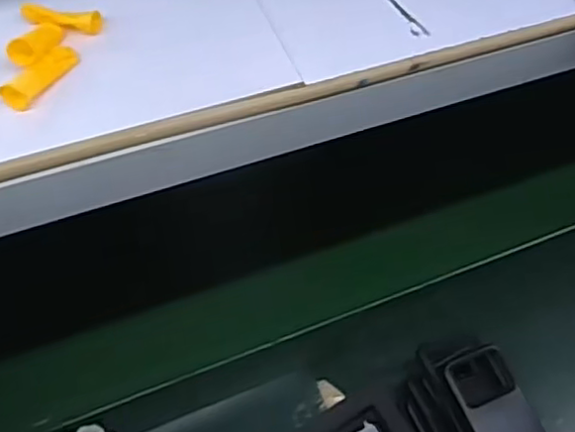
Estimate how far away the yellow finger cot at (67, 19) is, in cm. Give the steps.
Opposite edges: (20, 13), (104, 23)
Physical span ≈ 6.2 cm
Span in pixels = √((104 − 20)² + (23 − 13)²) = 85 px
Focal length ≈ 640 px
Depth = focal length × physical span / span in pixels = 640 × 6.2 / 85 = 46.7 cm
